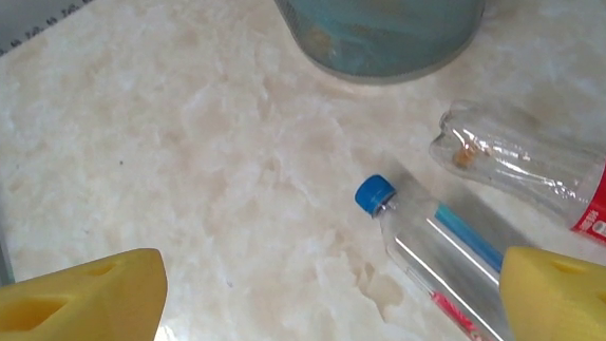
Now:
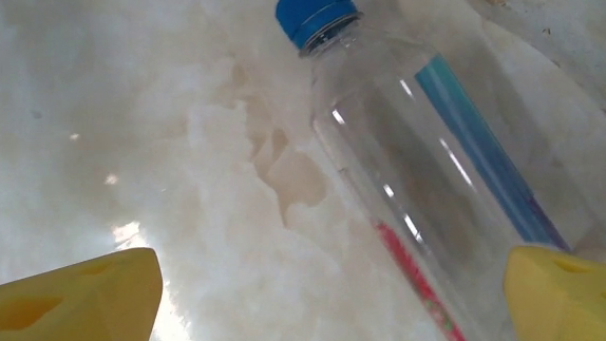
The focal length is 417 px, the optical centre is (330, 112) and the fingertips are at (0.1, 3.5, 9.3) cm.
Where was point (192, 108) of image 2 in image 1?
[317, 261]
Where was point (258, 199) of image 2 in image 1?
[365, 308]
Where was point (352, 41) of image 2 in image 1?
[396, 205]
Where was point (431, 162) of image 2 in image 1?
[457, 262]
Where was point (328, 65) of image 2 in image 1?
[388, 220]
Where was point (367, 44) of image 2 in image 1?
[405, 204]
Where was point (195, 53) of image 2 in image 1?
[312, 230]
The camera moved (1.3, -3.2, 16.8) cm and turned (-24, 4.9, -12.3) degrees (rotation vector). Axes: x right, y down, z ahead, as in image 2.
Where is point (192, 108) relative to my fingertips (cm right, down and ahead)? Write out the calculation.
Same point in image 1: (317, 261)
Lens distortion: small
Without the rotation = (317, 261) rotated by (24, -4.9, 12.3) degrees = (271, 72)
Disparity in x = 271 - 192 = 79 px
Pixels from centre = 271 - 330 = -59 px
Depth = (focal length * move right - pixels from centre * move ahead) / disparity = (417 * 1.3 - (-59) * 16.8) / 79 = (542.1 - (-991.2)) / 79 = 1533.3 / 79 = 19.4 cm
Right of the camera = (x - centre x) * depth / focal length = (192 - 330) * 19.4 / 417 = -6.4 cm
Down from the camera = (y - centre y) * depth / focal length = (108 - 112) * 19.4 / 417 = -0.2 cm
Offset = (right, down, depth) - fingertips = (-6.4, -0.2, 19.4) - (0.1, 3.5, 9.3) = (-6.5, -3.7, 10.1) cm
Would closing now pinch that exact spot? no
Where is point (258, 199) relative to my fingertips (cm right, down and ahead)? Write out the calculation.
Same point in image 1: (365, 308)
Lens distortion: small
Without the rotation = (365, 308) rotated by (24, -4.9, 12.3) degrees = (307, 121)
Disparity in y = 121 - 199 = -78 px
Pixels from centre = 121 - 112 = 9 px
Depth = (focal length * move down - pixels from centre * move ahead) / disparity = (417 * (-3.2) - 9 * 16.8) / (-78) = (-1334.4 - 151.2) / (-78) = -1485.6 / (-78) = 19.0 cm
Right of the camera = (x - centre x) * depth / focal length = (258 - 330) * 19.0 / 417 = -3.3 cm
Down from the camera = (y - centre y) * depth / focal length = (199 - 112) * 19.0 / 417 = 4.0 cm
Offset = (right, down, depth) - fingertips = (-3.3, 4.0, 19.0) - (0.1, 3.5, 9.3) = (-3.4, 0.5, 9.7) cm
Would closing now pinch that exact spot? no
